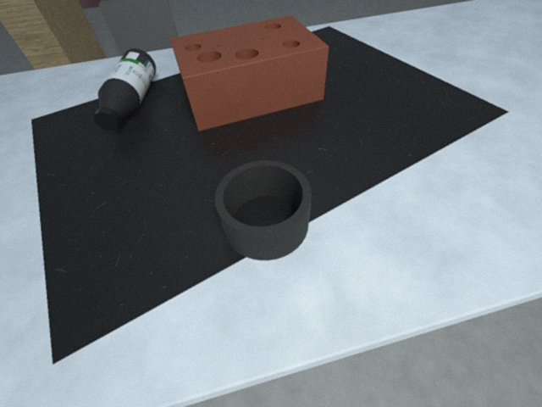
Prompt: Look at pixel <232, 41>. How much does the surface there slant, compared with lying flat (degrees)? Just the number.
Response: 0

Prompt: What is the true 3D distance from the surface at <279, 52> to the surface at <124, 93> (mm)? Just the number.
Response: 230

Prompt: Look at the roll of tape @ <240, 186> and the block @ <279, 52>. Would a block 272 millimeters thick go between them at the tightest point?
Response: No.

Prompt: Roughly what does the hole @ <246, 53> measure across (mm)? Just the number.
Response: 33

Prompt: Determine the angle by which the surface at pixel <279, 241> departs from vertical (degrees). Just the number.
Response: 0

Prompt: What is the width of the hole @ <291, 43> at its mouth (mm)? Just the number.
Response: 25

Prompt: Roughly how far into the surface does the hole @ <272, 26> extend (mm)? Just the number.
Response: 7

